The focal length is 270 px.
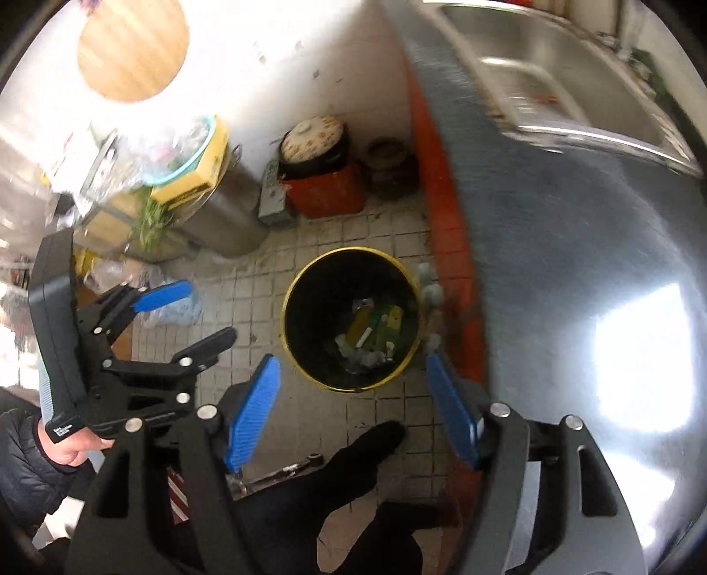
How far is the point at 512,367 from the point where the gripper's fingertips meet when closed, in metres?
0.09

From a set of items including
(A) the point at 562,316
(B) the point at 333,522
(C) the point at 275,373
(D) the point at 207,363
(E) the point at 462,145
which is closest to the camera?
(C) the point at 275,373

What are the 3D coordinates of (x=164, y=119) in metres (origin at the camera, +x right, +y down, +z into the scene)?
(-0.611, -0.546, 0.567)

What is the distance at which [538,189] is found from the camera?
156mm

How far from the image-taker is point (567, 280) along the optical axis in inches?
5.41

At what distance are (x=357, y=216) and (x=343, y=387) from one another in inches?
30.80

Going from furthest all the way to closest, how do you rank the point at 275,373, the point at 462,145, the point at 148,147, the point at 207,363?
1. the point at 148,147
2. the point at 462,145
3. the point at 207,363
4. the point at 275,373

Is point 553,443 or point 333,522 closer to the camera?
point 553,443

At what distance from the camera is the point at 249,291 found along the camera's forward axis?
3.531ft

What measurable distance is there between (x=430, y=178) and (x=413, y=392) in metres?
0.66

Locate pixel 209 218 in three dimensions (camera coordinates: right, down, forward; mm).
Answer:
(-523, -260, 844)

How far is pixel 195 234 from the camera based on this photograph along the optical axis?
2.916 ft

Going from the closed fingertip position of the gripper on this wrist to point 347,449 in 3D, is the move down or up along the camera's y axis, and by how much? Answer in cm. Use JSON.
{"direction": "down", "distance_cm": 43.3}

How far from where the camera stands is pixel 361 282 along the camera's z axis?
24.11 inches

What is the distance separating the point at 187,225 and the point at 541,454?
105.5 centimetres

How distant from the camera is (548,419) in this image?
0.396 ft

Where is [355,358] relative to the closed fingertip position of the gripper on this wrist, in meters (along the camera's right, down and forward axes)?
(-0.001, 0.119, 0.479)

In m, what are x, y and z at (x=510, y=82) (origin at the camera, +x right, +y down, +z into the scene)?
(0.160, -0.215, 0.181)

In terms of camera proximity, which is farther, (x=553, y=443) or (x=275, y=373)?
(x=275, y=373)

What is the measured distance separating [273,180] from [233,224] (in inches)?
9.81

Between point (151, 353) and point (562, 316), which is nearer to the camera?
point (562, 316)

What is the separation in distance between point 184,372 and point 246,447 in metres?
0.09

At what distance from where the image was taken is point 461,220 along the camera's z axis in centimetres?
17.0

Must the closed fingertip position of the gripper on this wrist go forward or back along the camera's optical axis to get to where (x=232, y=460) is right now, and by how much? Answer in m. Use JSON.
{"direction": "back", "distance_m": 0.067}

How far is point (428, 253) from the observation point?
3.131 ft

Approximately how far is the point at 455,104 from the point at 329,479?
2.274 feet

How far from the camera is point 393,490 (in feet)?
2.45
